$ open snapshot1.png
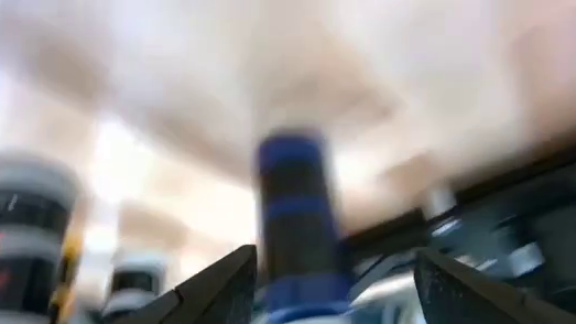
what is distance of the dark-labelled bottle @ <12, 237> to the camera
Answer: Roughly 0.131 metres.
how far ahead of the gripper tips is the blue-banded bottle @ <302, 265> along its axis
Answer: Around 0.016 metres to go.
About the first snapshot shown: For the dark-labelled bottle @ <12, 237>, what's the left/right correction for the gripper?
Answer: Maybe 0.119 metres left.
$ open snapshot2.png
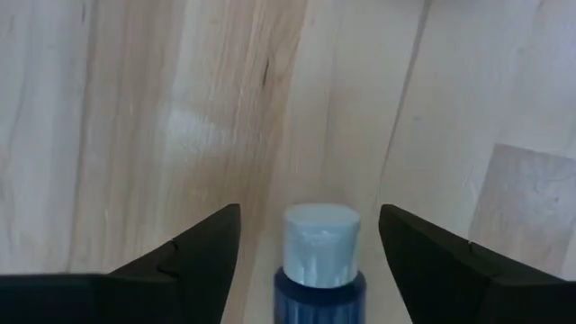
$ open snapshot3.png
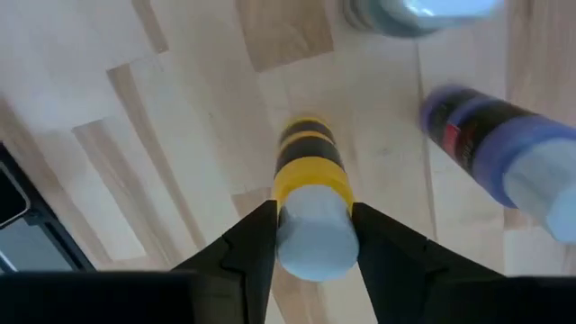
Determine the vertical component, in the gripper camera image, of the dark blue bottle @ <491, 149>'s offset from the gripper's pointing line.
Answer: Offset is 0.023 metres up.
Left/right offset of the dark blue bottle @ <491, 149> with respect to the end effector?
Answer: From here, 0.065 metres right.
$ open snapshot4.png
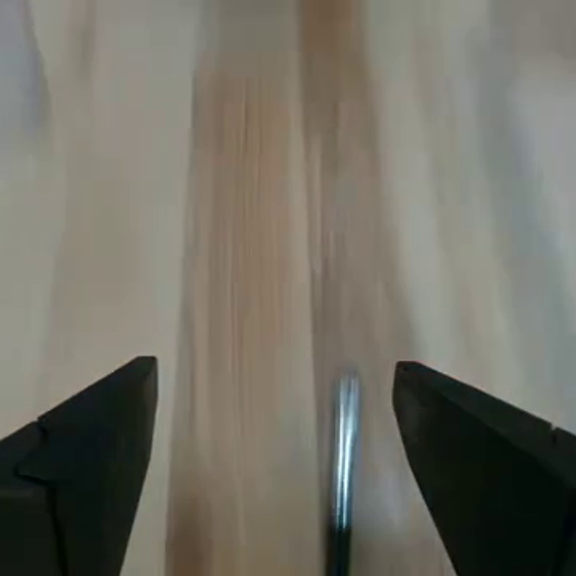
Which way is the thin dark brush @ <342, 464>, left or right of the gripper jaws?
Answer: From what I can see, right.
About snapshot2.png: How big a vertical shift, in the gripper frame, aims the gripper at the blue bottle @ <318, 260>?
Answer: A correction of 0.004 metres down.
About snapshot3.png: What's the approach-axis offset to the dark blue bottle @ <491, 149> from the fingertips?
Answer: It's 0.008 metres.
